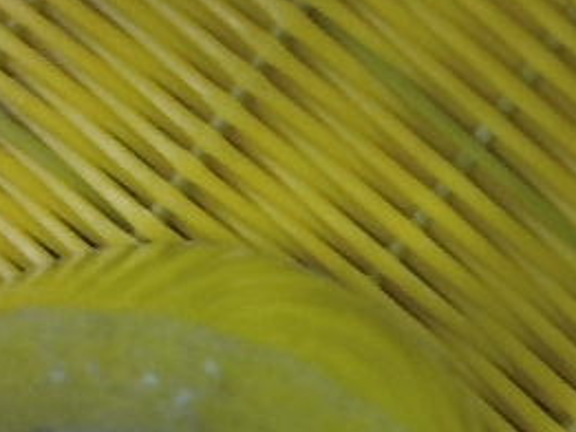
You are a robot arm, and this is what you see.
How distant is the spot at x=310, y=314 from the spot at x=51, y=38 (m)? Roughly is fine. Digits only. 0.06
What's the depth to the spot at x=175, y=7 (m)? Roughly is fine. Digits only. 0.16
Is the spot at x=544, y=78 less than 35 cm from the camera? yes
